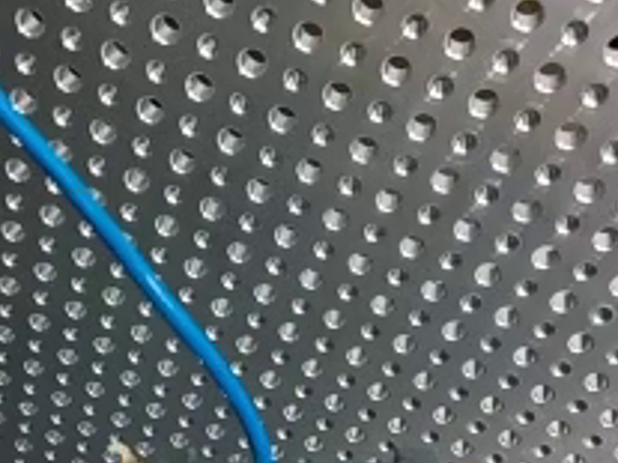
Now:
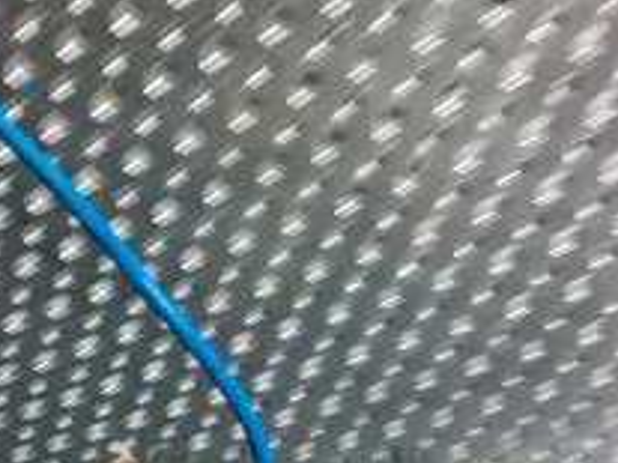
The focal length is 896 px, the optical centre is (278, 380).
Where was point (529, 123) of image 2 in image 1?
out of view
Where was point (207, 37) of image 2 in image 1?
out of view
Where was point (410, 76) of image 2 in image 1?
out of view
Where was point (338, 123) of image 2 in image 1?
out of view
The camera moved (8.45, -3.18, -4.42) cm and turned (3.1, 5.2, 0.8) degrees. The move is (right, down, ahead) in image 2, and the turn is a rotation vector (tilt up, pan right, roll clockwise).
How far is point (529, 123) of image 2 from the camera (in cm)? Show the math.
Match in image 1: out of view, so can't triangulate
Estimated depth ≈ 27.4 cm
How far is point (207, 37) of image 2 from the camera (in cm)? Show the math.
Match in image 1: out of view, so can't triangulate
Estimated depth ≈ 26.9 cm
